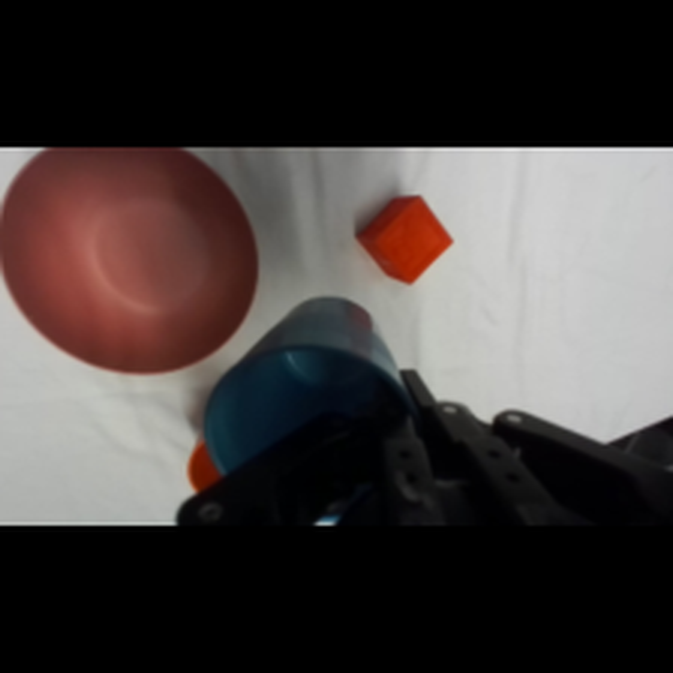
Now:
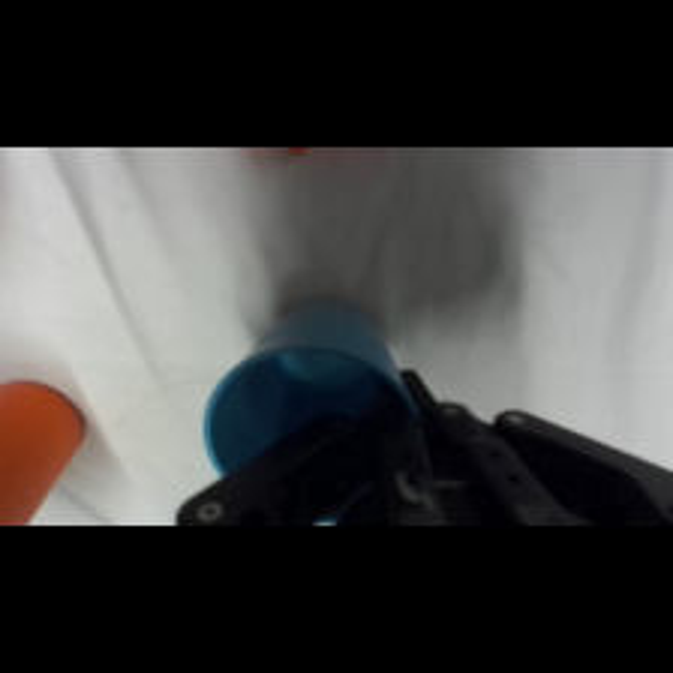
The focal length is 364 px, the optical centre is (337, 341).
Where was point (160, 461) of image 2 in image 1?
hidden
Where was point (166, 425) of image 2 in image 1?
hidden
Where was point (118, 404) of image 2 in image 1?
hidden
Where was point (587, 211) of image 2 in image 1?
[499, 296]
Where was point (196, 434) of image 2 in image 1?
hidden
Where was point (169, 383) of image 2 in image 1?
hidden
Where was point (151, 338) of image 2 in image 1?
hidden
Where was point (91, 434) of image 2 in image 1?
hidden
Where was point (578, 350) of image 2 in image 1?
[500, 355]
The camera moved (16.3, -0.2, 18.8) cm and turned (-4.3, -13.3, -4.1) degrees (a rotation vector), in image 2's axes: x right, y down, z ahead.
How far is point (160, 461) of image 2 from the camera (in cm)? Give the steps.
In image 1: hidden, so can't triangulate
Depth by eye ≈ 23.4 cm
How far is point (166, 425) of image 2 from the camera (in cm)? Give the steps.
In image 1: hidden, so can't triangulate
Depth by eye ≈ 22.4 cm
